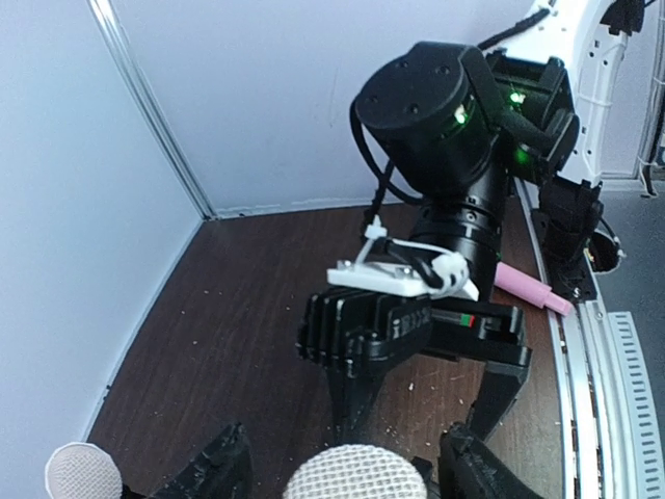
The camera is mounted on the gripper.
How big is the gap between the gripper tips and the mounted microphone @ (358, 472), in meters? approximately 0.015 meters
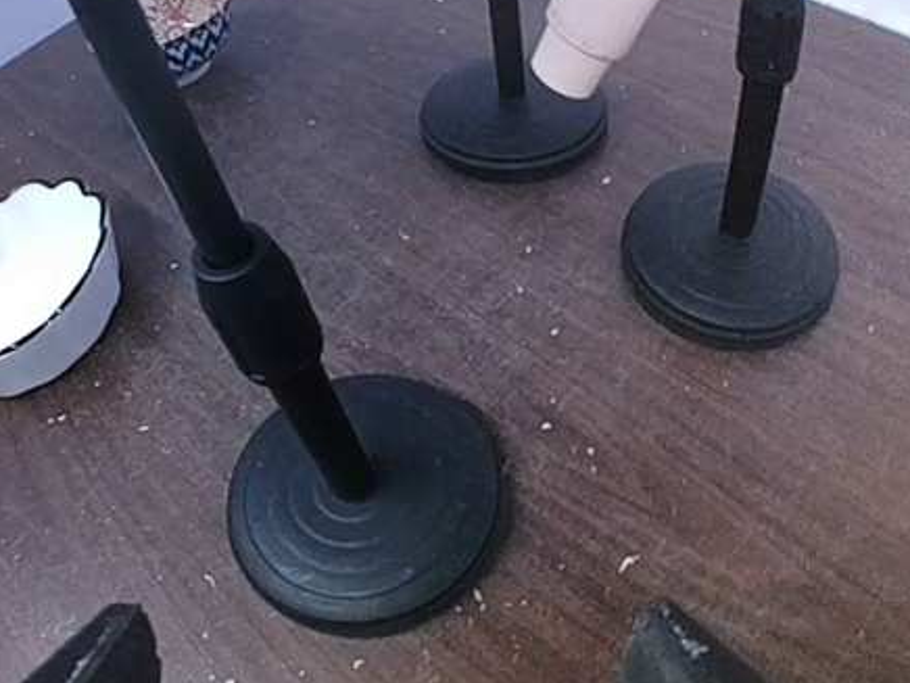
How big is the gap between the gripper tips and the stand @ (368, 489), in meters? approximately 0.161 meters
